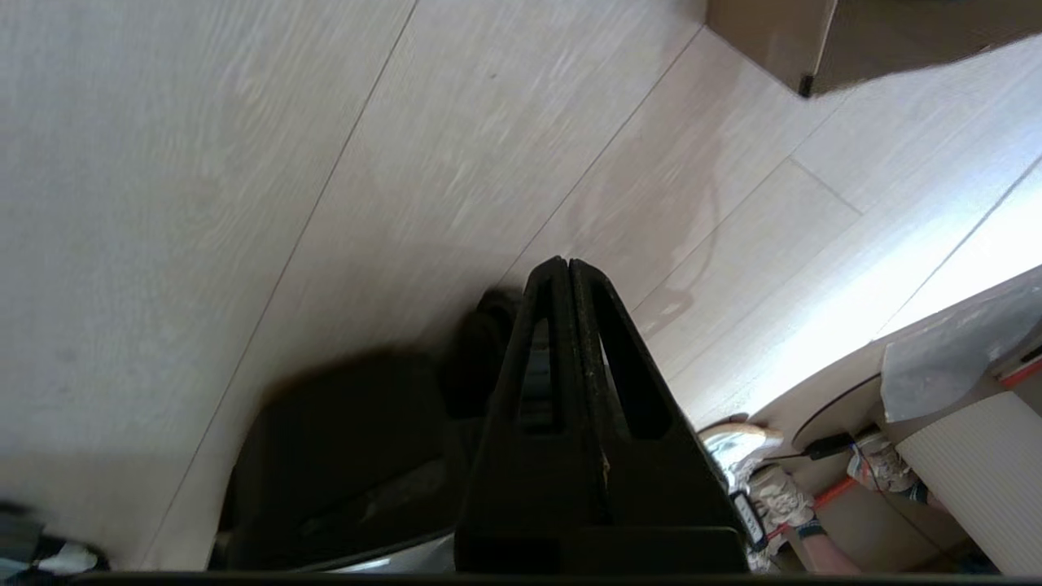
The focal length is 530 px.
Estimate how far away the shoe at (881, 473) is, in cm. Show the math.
Actual span ≈ 15.6 cm
Opposite edges: (855, 441), (896, 492)
Span in the image = √((896 - 855)² + (492 - 441)²) = 65 px
Depth = focal length × actual span / span in the image = 530 × 15.6 / 65 = 127.2 cm
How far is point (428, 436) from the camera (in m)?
0.42
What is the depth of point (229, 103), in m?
0.35
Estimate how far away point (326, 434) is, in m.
0.48
